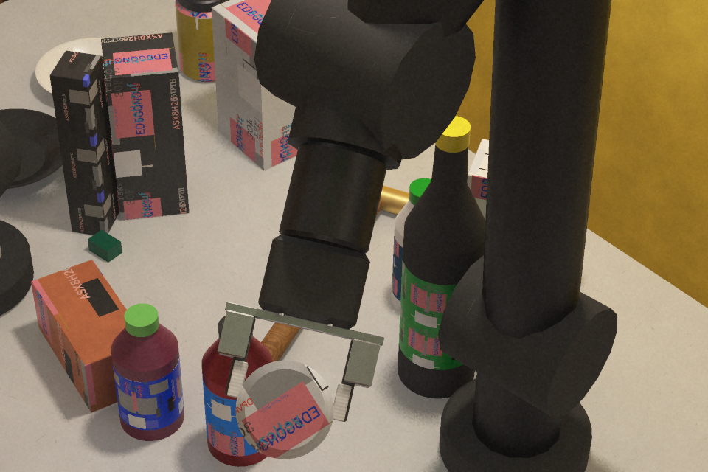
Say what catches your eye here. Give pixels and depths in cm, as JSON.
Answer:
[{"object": "box", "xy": [85, 141], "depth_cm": 157.4}, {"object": "bottle", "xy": [437, 266], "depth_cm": 137.5}]

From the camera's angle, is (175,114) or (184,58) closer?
(175,114)

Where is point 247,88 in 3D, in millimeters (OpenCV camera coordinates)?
(-117, -163, 1697)

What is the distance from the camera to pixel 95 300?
1490 mm

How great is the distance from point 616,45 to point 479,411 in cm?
64.0

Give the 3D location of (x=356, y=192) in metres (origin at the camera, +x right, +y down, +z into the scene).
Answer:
(0.002, -0.030, 1.047)

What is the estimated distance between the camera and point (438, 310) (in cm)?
141.0

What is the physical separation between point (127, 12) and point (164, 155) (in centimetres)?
42.1

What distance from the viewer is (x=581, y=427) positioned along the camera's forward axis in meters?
1.416

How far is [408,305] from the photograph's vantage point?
1.429 metres

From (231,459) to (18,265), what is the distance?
0.329 m

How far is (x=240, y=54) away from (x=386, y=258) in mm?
275

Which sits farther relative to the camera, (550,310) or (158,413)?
(158,413)

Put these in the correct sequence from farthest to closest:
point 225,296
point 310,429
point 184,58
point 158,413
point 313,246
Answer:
point 184,58, point 225,296, point 158,413, point 313,246, point 310,429

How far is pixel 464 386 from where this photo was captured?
145.3cm

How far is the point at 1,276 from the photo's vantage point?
1.559m

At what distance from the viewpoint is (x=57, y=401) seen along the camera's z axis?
1479 mm

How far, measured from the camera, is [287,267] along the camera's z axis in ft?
3.454
